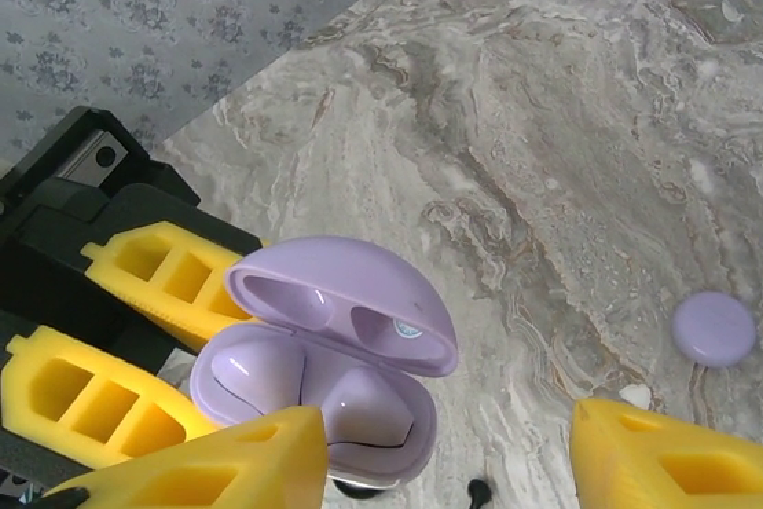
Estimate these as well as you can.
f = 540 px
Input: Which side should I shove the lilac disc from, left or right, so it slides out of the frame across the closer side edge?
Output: Left
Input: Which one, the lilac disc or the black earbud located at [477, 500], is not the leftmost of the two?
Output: The lilac disc
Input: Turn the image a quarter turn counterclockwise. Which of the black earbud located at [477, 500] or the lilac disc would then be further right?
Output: The black earbud
